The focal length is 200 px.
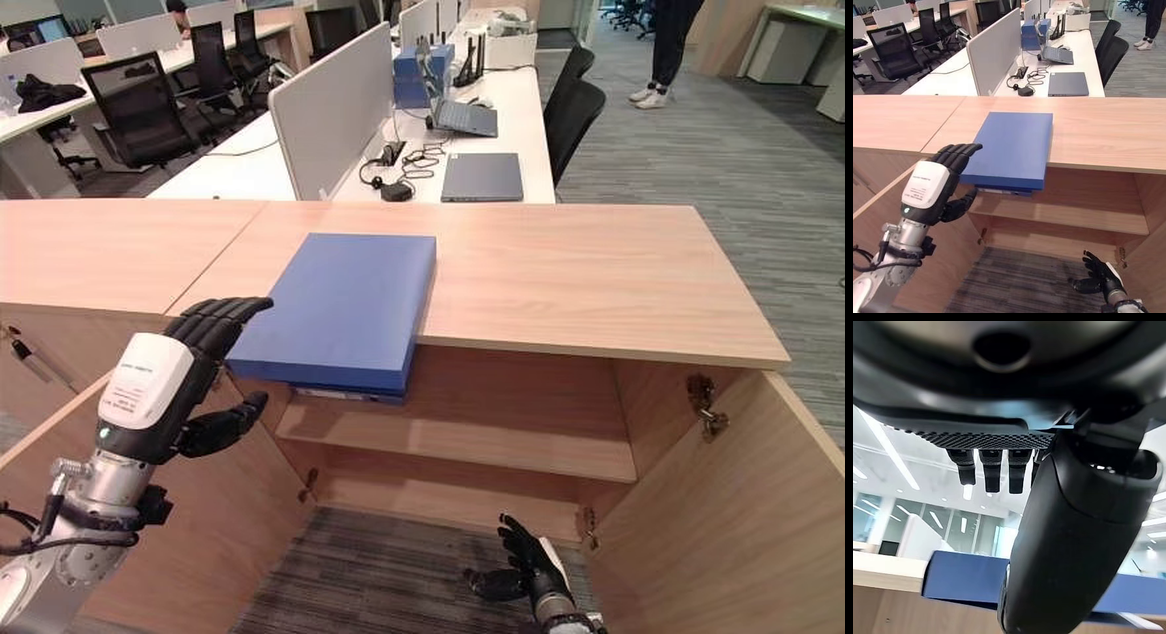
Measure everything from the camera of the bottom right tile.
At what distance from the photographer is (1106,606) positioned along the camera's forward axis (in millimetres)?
200

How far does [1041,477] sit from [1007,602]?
56 mm

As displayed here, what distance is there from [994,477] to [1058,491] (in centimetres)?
11.6

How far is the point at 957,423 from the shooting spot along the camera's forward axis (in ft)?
0.209

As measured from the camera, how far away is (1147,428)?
0.211ft

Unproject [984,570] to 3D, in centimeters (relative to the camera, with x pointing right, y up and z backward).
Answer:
(-2.4, -8.7, -18.3)

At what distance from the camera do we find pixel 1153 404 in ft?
0.193

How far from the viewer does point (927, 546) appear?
996 millimetres

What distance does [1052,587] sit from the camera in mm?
71

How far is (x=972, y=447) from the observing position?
101mm

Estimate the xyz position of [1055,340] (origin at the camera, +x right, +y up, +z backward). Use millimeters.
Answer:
(10, 30, -45)

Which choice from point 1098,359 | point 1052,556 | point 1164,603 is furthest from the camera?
point 1164,603

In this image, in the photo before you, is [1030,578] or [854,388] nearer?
[854,388]

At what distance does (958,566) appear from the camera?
180 mm

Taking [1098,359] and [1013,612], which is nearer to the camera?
[1098,359]

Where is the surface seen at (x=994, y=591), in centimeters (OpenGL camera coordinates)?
(-1.4, -10.5, -17.8)

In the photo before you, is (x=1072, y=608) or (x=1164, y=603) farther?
(x=1164, y=603)

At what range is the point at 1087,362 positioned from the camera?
0.049 m

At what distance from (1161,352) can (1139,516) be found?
43 mm

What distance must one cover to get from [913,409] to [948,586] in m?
0.166

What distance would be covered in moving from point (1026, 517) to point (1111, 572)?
3.4 centimetres

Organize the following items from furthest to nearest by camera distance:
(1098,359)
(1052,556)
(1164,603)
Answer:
(1164,603), (1052,556), (1098,359)
